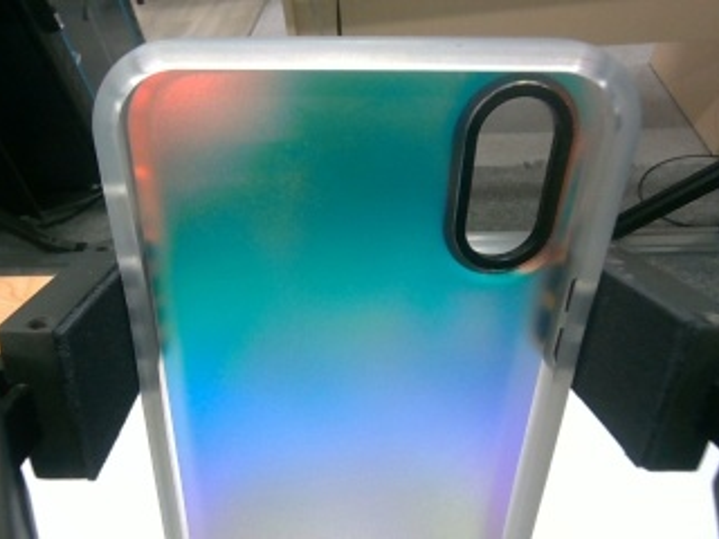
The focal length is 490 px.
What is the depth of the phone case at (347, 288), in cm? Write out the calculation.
Physical size ≈ 8.2 cm
Edges: (124, 288), (596, 288)
Size in pixels = 596 - 124 = 472 px
Depth = focal length * physical size / size in pixels = 490 * 8.2 / 472 = 8.5 cm
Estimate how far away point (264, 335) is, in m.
0.09
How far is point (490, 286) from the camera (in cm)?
8.4
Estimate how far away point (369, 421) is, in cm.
9.7
